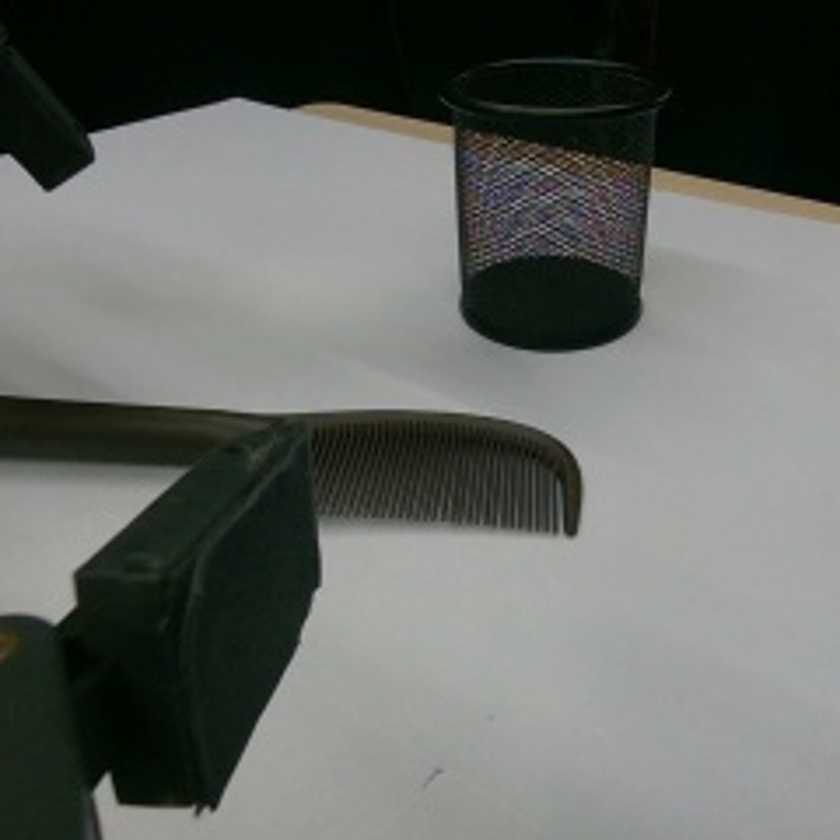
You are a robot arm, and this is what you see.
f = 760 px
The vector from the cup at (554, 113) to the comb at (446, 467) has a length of 13 cm.
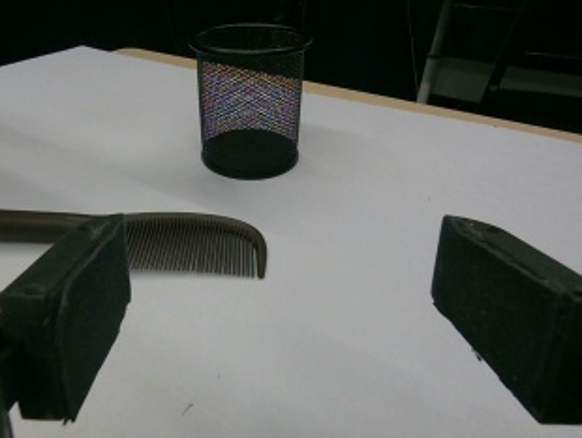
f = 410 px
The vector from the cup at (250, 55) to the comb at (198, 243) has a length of 12 cm.
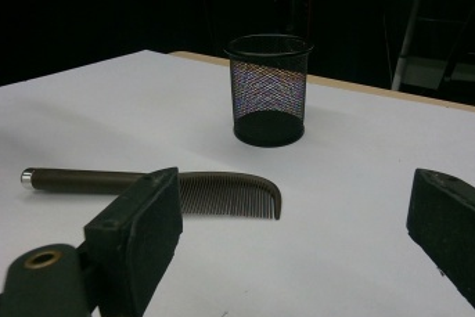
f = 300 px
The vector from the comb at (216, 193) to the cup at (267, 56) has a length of 13 cm.
